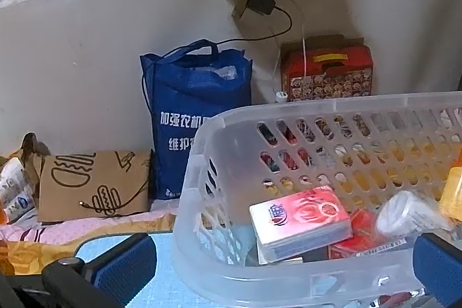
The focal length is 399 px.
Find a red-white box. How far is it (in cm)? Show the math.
Pixel: (298, 221)
Endpoints: (256, 236), (346, 210)
Span in the image = √((346 − 256)² + (236 − 210)²) = 94 px
Physical span ≈ 7.5 cm
Depth = focal length × physical span ÷ span in the image = 399 × 7.5 ÷ 94 = 31.8 cm
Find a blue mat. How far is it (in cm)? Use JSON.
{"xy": [156, 301], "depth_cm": 32.0}
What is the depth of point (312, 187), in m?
0.37
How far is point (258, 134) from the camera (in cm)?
34.2
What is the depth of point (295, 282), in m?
0.18
